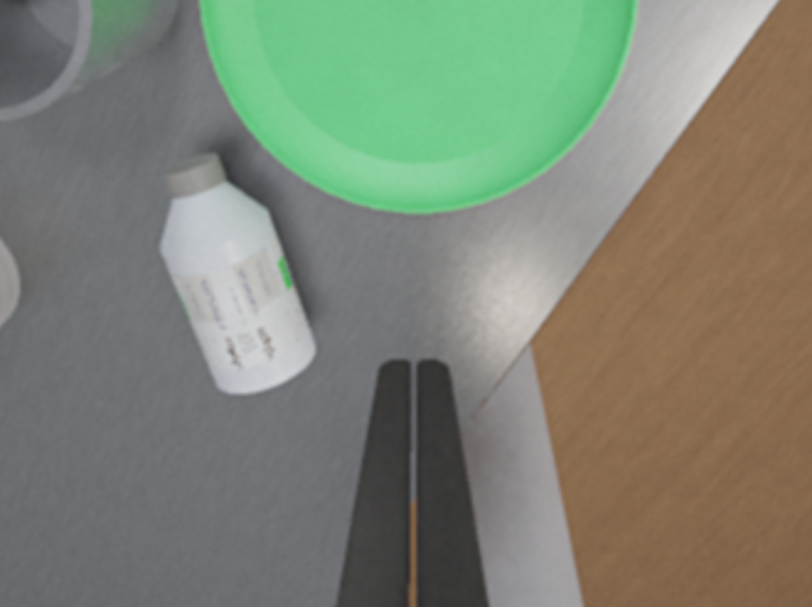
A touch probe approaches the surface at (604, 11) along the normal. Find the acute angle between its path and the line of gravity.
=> 25 degrees
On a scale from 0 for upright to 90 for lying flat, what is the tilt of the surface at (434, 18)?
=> 90 degrees
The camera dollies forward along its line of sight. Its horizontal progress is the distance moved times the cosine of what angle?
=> 63 degrees
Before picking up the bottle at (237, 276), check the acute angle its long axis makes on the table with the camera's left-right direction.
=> 75 degrees
